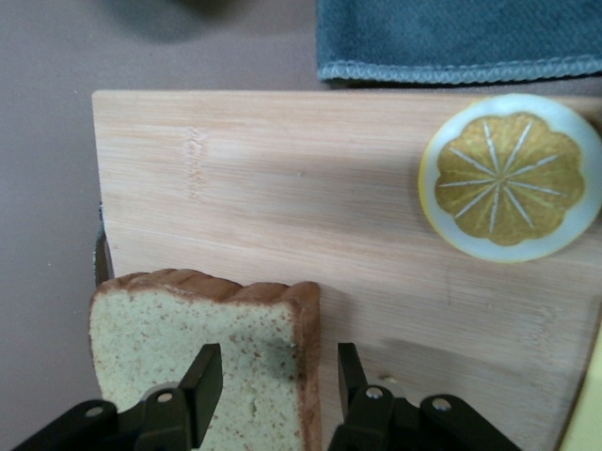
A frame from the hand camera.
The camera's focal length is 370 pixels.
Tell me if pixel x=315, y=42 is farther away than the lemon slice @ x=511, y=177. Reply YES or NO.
YES
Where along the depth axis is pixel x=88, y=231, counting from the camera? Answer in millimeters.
239 mm
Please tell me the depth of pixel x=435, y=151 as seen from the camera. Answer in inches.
5 in
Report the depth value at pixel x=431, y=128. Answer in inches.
5 in
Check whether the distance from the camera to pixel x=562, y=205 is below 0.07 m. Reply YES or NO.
NO
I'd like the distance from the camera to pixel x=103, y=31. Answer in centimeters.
20 cm
